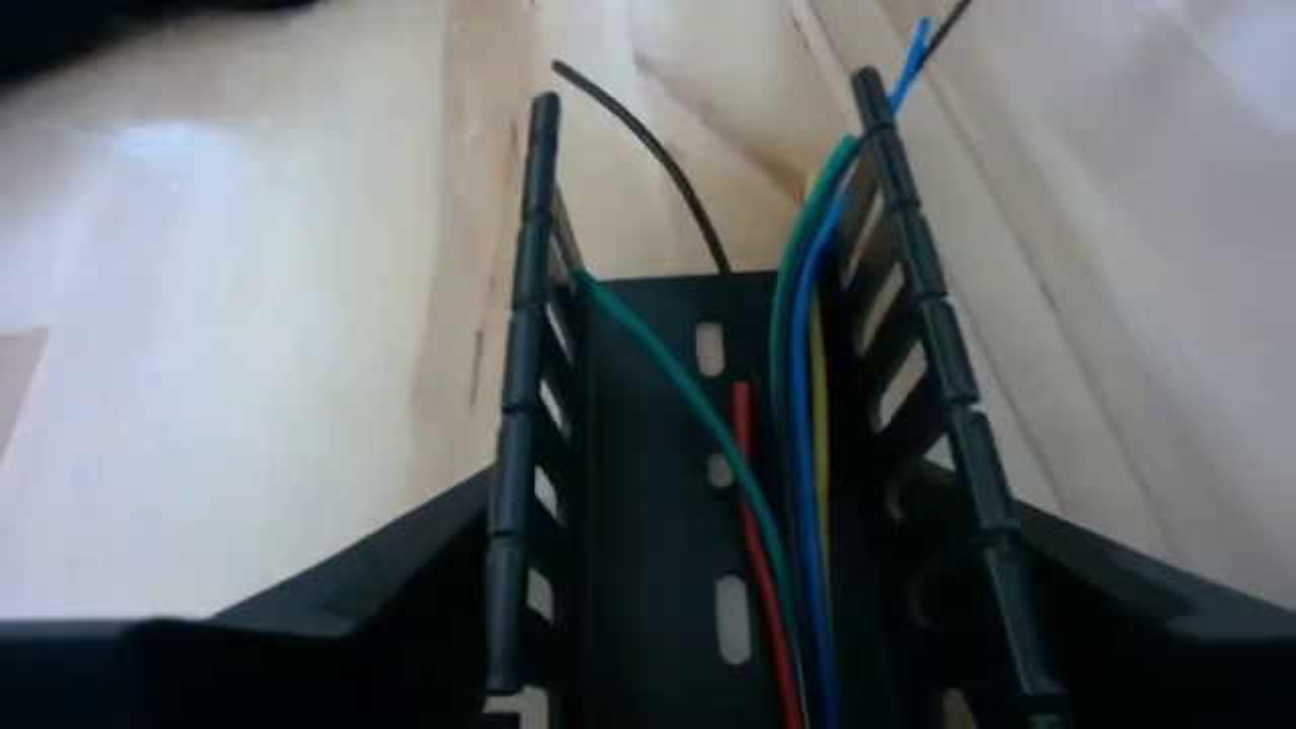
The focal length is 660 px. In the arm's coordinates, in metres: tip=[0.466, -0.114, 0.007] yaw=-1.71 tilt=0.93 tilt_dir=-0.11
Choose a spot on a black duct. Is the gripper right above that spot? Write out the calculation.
Black duct: at (721, 505)
Where the gripper would land: (714, 484)
Gap right in the picture ≈ 0.001 m
Gap up in the picture ≈ -0.003 m
Picture right, in the arm's axes = (cos(yaw), sin(yaw)) = (cos(-1.71), sin(-1.71)) = (-0.139, -0.990)
Picture up, in the arm's axes = (-sin(yaw), cos(yaw)) = (0.990, -0.139)
Move = gap right · picture right + gap up · picture up = 0.001 · (-0.139, -0.990) + (-0.003) · (0.990, -0.139) = (-0.003, -0.001) m
Target = tip + move = (0.466, -0.114) + (-0.003, -0.001) = (0.463, -0.115) m
Distance to move = √((-0.003)² + (-0.001)²) = 0.003 m
Lined up (within 0.02 m)? 0.003 < 0.02, so yes
